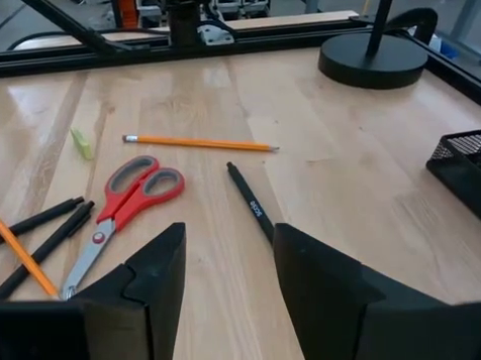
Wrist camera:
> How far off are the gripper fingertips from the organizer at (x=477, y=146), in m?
Around 0.351 metres
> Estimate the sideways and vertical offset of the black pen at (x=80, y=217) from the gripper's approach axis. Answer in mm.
122 millimetres to the left / 86 millimetres down
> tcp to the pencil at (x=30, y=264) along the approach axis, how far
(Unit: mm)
Around 126 millimetres
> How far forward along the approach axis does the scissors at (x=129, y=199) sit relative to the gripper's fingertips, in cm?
Around 19.6 centimetres
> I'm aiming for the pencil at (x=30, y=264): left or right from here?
Left
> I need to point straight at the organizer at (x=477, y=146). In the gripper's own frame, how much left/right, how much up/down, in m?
0.270 metres to the right / 0.027 metres down
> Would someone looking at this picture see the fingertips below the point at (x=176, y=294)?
No
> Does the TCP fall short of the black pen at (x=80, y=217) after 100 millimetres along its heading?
Yes
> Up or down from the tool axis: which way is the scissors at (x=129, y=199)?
Down
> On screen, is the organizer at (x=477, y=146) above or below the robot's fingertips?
Above
